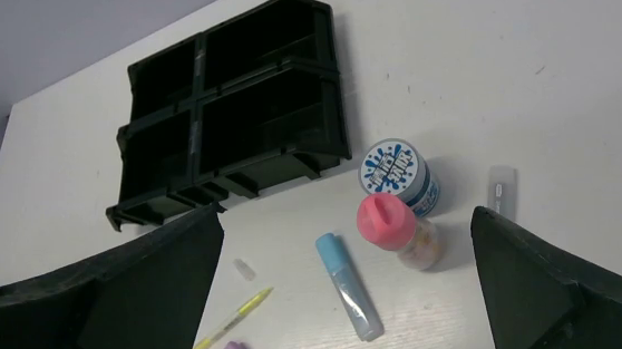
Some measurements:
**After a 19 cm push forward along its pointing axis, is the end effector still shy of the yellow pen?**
no

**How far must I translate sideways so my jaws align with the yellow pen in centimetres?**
left 12.4 cm

